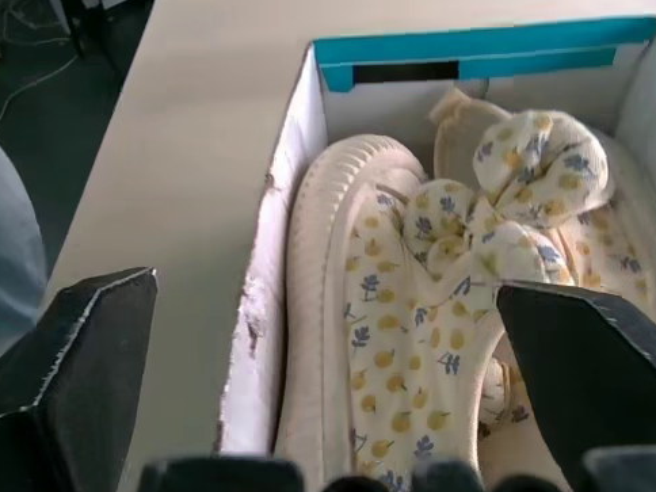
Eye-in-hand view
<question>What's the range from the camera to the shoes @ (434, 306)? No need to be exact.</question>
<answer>209 millimeters</answer>
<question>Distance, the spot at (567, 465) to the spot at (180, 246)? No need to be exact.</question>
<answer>221 millimeters</answer>
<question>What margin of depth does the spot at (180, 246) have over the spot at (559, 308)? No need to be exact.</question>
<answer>183 millimeters</answer>
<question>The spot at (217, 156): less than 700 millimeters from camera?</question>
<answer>yes</answer>
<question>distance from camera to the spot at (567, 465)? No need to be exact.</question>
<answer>78 millimeters</answer>
